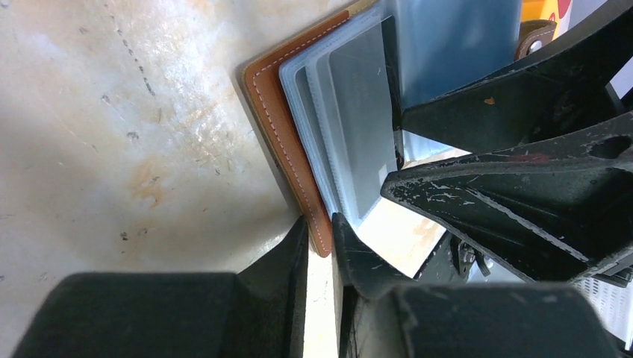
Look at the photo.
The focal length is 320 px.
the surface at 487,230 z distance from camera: 13.6 cm
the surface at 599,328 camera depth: 3.1 cm
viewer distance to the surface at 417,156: 19.9 cm
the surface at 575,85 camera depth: 14.1 cm
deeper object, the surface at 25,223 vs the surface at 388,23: The surface at 388,23
